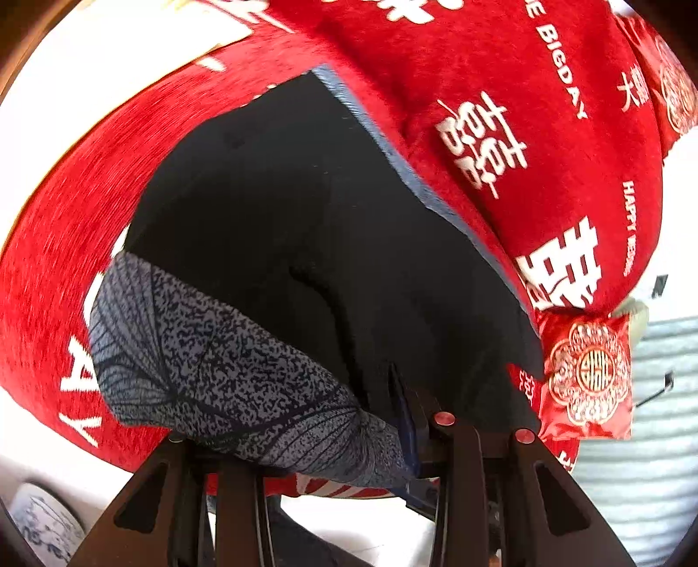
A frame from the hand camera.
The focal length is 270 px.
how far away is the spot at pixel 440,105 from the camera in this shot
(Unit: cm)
29.7 cm
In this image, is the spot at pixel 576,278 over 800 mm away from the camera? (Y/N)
N
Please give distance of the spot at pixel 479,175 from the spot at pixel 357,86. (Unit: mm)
225 mm
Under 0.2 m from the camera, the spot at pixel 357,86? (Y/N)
N
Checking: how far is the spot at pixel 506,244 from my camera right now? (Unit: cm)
46.0 cm
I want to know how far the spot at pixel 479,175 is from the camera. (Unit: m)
0.355 m
